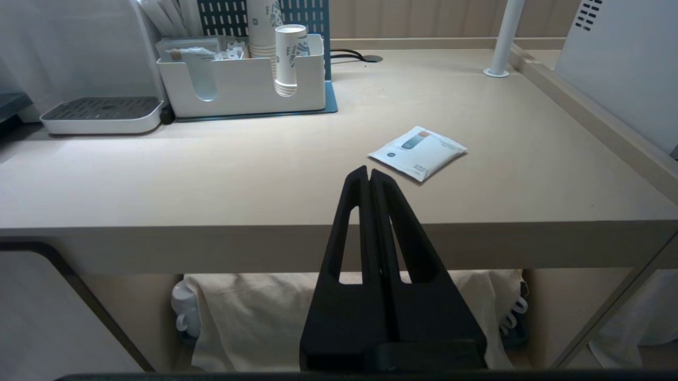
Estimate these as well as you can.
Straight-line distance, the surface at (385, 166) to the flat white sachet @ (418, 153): 60 mm.
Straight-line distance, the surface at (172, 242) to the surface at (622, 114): 719 mm.
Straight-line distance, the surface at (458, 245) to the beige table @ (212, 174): 356 mm.
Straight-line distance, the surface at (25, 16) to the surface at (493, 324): 1021 mm.
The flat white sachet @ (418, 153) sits 526 mm from the camera.
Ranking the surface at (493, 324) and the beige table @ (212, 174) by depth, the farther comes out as the surface at (493, 324).
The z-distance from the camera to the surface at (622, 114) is 563 mm.
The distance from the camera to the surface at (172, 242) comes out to 441 mm.
